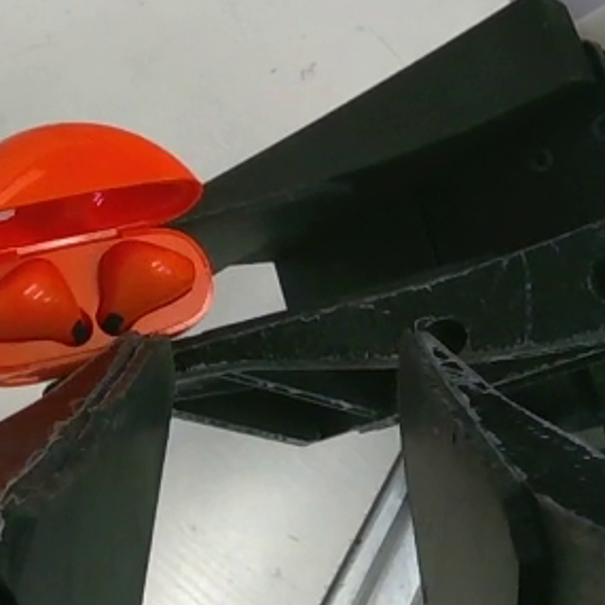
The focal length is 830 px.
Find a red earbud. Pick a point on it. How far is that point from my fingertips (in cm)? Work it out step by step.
Where the fingertips would meet: pixel (280, 348), depth ~ 14.9 cm
Red earbud: pixel (144, 276), depth ~ 15.0 cm
Forward = object depth - fingertip depth = 15.0 - 14.9 = 0.1 cm
Right of the fingertips ~ -2.5 cm
Down from the fingertips ~ -1.3 cm
Total distance = sqrt(forward**2 + right**2 + down**2) = sqrt(0.1**2 + (-2.5)**2 + (-1.3)**2) = 2.8 cm
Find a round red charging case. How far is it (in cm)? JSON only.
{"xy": [60, 191], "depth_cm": 13.5}
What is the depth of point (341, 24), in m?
0.524
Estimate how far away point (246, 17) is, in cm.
48.6
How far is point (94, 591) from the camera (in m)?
0.096
